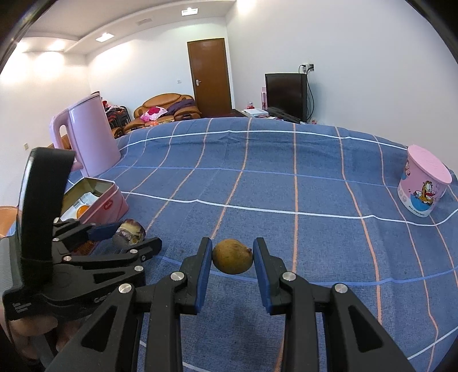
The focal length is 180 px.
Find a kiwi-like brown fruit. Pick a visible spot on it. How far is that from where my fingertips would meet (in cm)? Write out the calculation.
Where the fingertips would meet: pixel (232, 245), depth ≈ 12.9 cm
Kiwi-like brown fruit: pixel (232, 257), depth ≈ 10.8 cm
Forward = object depth - fingertip depth = 10.8 - 12.9 = -2.1 cm
Right of the fingertips ≈ 0.0 cm
Down from the fingertips ≈ 0.2 cm
Straight-line distance = √(forward² + right² + down²) = √((-2.1)² + 0.0² + 0.2²) = 2.1 cm
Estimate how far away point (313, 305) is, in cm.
5.5
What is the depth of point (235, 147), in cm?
32.4
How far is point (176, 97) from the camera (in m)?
3.23
